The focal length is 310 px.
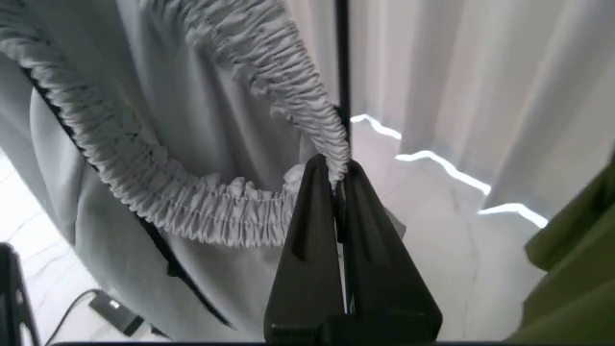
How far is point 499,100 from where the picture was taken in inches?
39.29

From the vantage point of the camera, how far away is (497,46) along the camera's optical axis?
3.013ft

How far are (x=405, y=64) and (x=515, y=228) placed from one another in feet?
2.382

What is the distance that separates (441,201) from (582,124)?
0.507m

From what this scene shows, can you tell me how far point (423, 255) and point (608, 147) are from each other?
0.599 meters

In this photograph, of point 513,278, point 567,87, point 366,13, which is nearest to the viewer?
point 567,87

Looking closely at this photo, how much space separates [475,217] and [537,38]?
62.7 cm

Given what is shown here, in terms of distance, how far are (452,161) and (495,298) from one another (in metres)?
0.570

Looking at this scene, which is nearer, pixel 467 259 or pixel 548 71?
pixel 548 71

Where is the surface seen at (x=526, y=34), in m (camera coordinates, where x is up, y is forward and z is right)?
(0.378, 0.836, 0.602)

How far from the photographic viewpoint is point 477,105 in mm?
1078

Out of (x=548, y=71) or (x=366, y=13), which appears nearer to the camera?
(x=548, y=71)

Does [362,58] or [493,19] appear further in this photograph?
[362,58]

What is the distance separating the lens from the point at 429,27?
1005mm

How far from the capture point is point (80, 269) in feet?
3.897

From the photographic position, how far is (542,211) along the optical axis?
3.594 ft

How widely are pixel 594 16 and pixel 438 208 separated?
0.721m

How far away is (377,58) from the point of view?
1311mm

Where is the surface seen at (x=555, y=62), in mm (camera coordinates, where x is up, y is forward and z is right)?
(288, 806, 659)

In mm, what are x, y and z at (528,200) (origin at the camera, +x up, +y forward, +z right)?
(-102, 1114, 812)

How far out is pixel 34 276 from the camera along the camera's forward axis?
119.3cm

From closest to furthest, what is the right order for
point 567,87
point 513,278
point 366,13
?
point 567,87, point 513,278, point 366,13

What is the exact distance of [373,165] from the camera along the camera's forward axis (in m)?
1.397
